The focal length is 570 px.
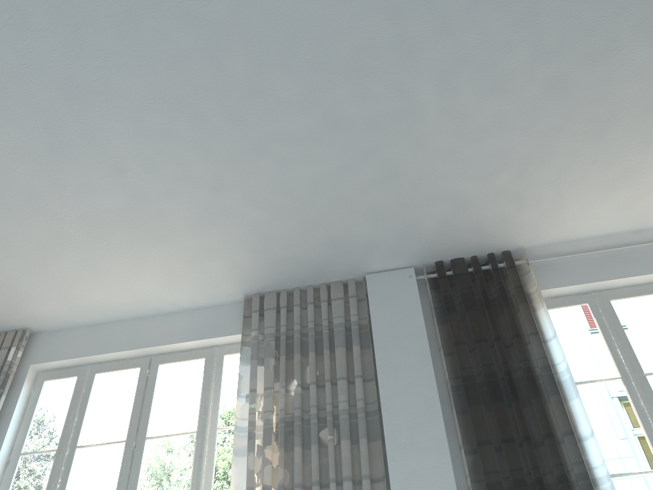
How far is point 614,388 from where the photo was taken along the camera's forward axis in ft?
12.0

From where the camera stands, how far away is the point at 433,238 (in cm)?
413

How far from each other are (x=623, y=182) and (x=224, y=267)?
9.39 ft

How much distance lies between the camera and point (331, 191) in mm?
3742

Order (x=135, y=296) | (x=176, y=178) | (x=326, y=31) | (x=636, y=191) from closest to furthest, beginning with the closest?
(x=326, y=31) < (x=176, y=178) < (x=636, y=191) < (x=135, y=296)

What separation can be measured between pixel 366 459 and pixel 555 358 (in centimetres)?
142

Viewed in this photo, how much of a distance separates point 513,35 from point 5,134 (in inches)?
115

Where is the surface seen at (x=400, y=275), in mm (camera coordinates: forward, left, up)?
(4308, -561, -181)

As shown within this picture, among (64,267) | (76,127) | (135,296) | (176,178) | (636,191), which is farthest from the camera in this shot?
(135,296)

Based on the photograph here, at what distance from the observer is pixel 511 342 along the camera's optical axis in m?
3.87

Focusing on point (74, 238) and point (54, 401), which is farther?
point (54, 401)

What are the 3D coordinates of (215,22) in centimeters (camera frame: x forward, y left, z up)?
(286, 56, 116)

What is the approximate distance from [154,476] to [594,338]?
3.17 m

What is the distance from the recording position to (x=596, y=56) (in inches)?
122

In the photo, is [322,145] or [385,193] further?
[385,193]

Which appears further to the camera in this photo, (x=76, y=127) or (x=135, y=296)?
(x=135, y=296)

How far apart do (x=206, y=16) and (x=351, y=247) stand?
6.31 feet

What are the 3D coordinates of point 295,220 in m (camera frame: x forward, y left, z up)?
(3.93, 0.21, 0.22)

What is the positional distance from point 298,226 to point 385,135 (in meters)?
0.94

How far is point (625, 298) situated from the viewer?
407cm

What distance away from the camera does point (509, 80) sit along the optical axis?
3185 mm

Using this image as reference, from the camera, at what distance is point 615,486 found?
328 centimetres

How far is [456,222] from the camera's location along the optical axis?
4.02 meters
